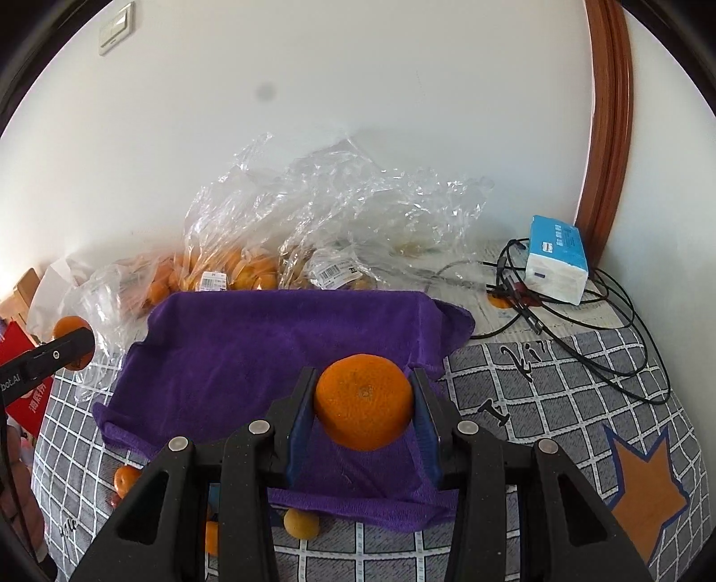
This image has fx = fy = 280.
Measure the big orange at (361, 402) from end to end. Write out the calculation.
True size ≈ 3.6 cm
Opposite edges: (322, 425), (406, 378)
Size in pixels = √((406 − 322)² + (425 − 378)²) = 96 px
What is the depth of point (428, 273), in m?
0.34
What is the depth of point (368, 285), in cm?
30.9
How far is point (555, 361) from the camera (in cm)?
23.9
